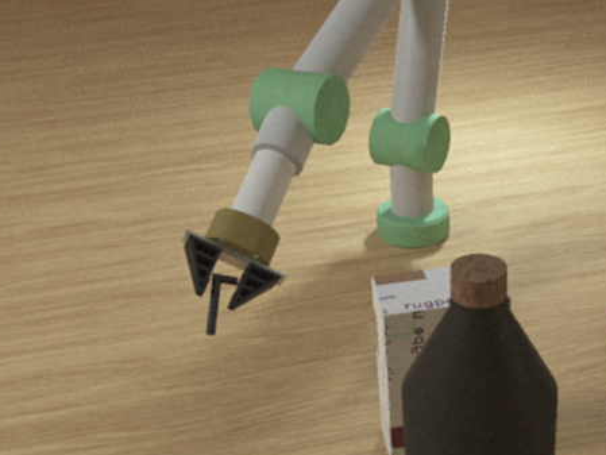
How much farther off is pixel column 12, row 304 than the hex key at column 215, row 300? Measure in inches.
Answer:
10.9
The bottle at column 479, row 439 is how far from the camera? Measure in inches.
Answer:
18.6
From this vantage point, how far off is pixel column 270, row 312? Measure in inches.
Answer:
41.0
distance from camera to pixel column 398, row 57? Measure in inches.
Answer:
42.9
